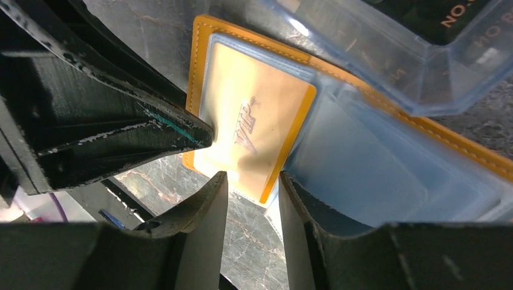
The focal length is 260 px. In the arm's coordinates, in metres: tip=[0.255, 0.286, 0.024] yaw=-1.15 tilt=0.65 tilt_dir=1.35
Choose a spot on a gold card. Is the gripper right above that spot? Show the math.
Gold card: at (257, 99)
Spot straight below the gripper: (256, 172)
Gap right in the picture ~ 0.001 m
Gap up in the picture ~ 0.044 m
Picture right, in the arm's axes = (cos(yaw), sin(yaw)) = (cos(-1.15), sin(-1.15)) = (0.408, -0.913)
Picture up, in the arm's axes = (-sin(yaw), cos(yaw)) = (0.913, 0.408)
Move = gap right * picture right + gap up * picture up = 0.001 * (0.408, -0.913) + 0.044 * (0.913, 0.408) = (0.041, 0.017) m
Goal = tip + move = (0.255, 0.286) + (0.041, 0.017) = (0.296, 0.303) m
Length of the move = sqrt(0.041**2 + 0.017**2) = 0.044 m
Lined up (within 0.02 m)? 0.044 >= 0.02, so no
